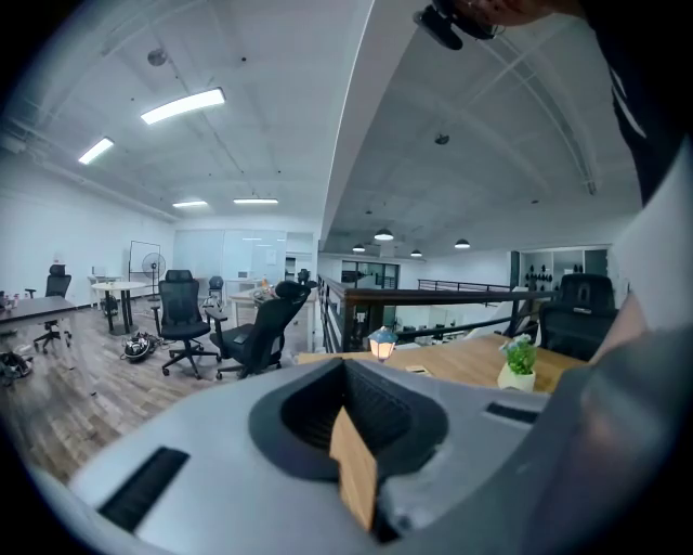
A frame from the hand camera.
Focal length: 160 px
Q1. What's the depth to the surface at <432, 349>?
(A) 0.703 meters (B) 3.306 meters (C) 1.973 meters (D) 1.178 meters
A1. A

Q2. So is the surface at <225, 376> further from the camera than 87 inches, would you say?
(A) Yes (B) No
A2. B

